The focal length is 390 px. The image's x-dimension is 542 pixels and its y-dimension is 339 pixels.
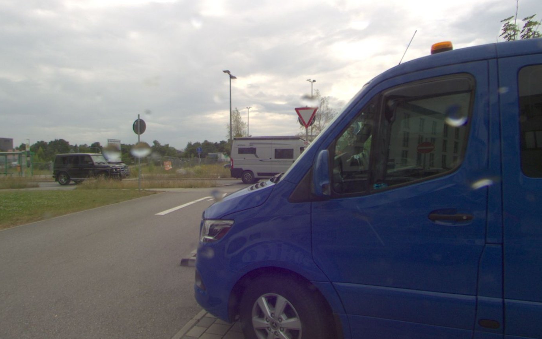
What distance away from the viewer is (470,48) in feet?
8.28

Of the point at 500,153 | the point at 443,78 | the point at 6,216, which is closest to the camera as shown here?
the point at 500,153

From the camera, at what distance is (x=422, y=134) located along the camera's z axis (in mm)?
2576

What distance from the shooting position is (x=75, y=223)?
832cm

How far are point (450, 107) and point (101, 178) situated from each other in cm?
2136

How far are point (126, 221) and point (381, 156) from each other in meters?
7.27

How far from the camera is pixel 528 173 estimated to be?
2.38 meters

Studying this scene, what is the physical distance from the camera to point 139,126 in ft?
48.5

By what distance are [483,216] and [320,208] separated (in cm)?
98

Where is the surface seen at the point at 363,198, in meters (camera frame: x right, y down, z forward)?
(0.62, 0.19, 2.64)

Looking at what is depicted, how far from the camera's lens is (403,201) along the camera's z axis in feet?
8.38

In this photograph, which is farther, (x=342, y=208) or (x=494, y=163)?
(x=342, y=208)

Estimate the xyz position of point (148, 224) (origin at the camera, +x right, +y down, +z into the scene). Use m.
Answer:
(-2.66, 1.15, 8.25)

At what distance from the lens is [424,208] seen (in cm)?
254

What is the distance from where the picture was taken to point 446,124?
254 cm

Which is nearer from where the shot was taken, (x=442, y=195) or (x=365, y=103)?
(x=442, y=195)

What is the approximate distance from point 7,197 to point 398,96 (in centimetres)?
1380

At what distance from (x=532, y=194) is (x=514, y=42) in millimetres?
879

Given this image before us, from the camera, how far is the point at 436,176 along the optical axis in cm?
253

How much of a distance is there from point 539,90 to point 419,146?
0.70 metres

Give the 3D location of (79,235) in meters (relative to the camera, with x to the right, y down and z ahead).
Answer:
(-3.71, 1.21, 7.26)

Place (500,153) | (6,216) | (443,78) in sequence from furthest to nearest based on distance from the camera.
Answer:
(6,216), (443,78), (500,153)
